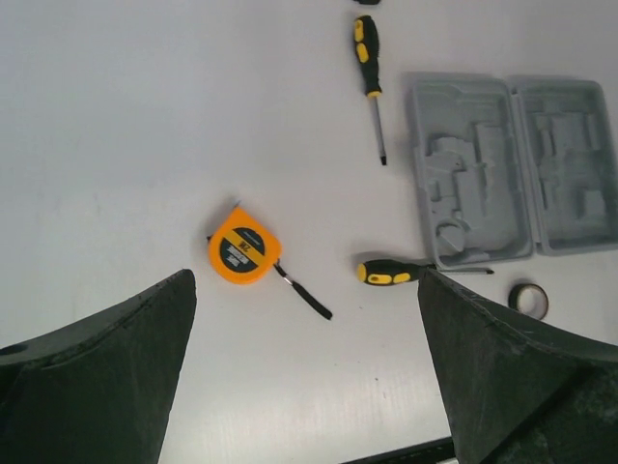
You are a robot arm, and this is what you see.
Query: For the grey tool case near [516, 159] to be deleted by the crop, which half of the frame should be trimmed off, left or right?
Result: right
Query: To centre the grey tool case near [516, 159] in the frame, would a left or right pan of the camera help?
Result: right
